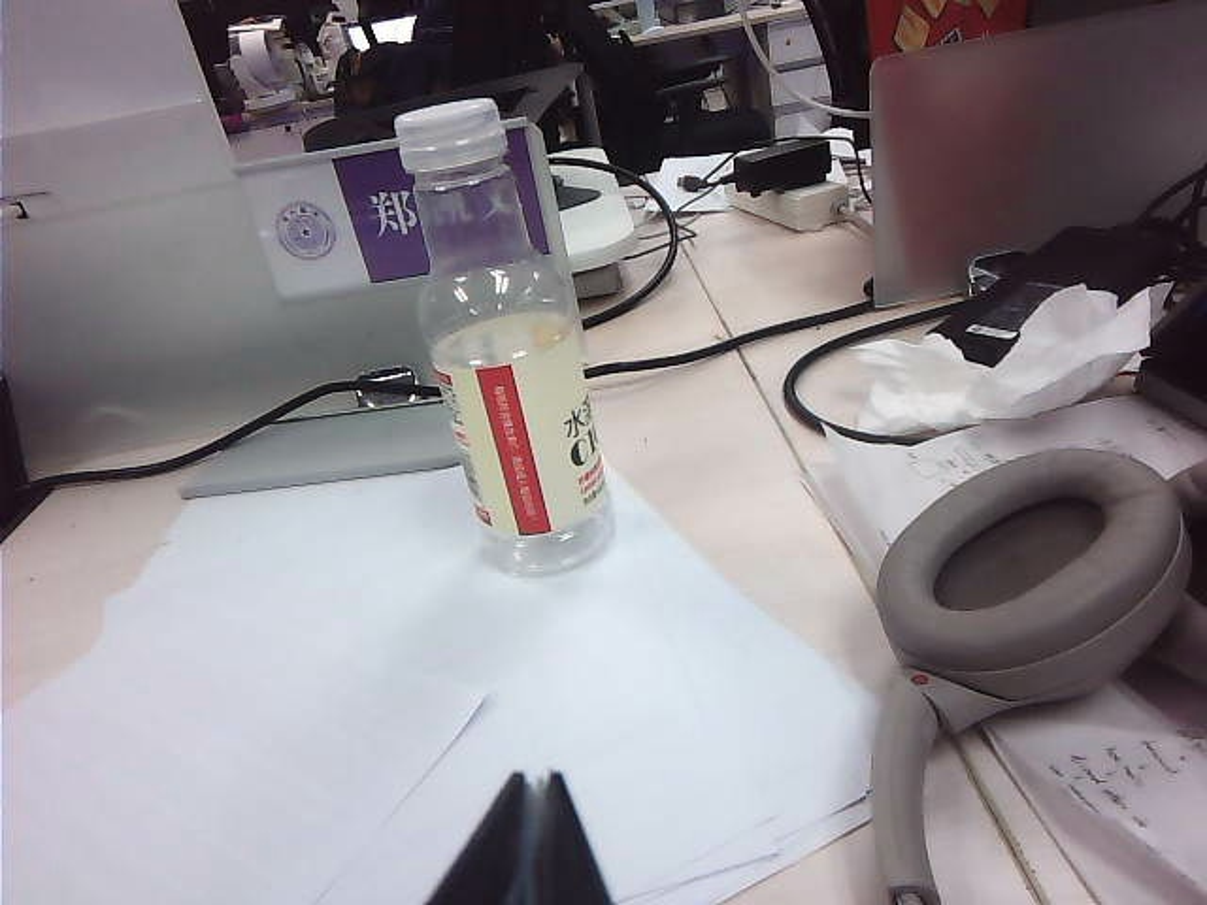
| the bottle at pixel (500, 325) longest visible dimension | 0.200 metres. |
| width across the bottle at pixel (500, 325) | 0.064 metres. |
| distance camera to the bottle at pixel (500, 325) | 0.343 metres. |
